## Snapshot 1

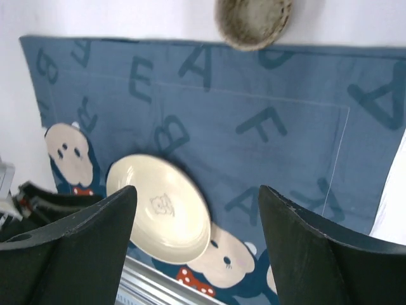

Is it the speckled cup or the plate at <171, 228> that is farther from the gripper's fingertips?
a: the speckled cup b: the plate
b

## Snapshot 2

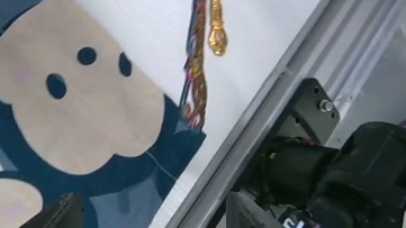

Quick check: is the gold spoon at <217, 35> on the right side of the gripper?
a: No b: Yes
b

